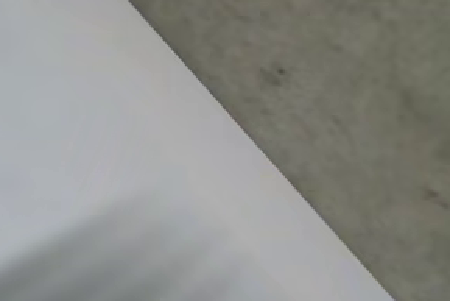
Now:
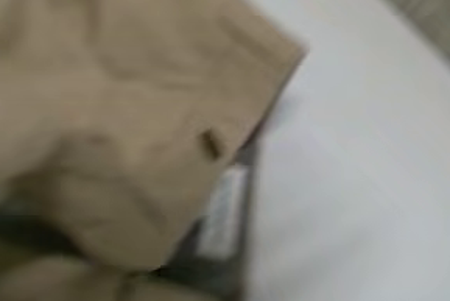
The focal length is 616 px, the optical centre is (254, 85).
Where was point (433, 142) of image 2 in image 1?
[124, 102]
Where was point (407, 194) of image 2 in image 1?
[80, 146]
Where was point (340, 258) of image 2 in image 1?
out of view
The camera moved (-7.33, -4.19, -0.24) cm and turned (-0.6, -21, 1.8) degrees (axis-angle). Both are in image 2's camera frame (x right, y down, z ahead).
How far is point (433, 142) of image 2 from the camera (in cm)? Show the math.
In image 1: (124, 102)
Lens distortion: small
Without the rotation = (124, 102) rotated by (0.6, 21, -1.8) degrees = (353, 96)
Parallax in x = 353 − 433 = -80 px
Pixels from centre = 353 − 254 = 99 px
Depth = (focal length × move right − pixels from centre × move ahead) / parallax = (616 × (-7.33) − 99 × (-0.24)) / (-80) = (-4515.28 − (-23.76)) / (-80) = -4491.52 / (-80) = 56.1 cm
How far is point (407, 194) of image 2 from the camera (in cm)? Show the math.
In image 1: (80, 146)
Lens distortion: small
Without the rotation = (80, 146) rotated by (0.6, 21, -1.8) degrees = (312, 139)
Parallax in x = 312 − 407 = -95 px
Pixels from centre = 312 − 254 = 58 px
Depth = (focal length × move right − pixels from centre × move ahead) / parallax = (616 × (-7.33) − 58 × (-0.24)) / (-95) = (-4515.28 − (-13.92)) / (-95) = -4501.36 / (-95) = 47.4 cm
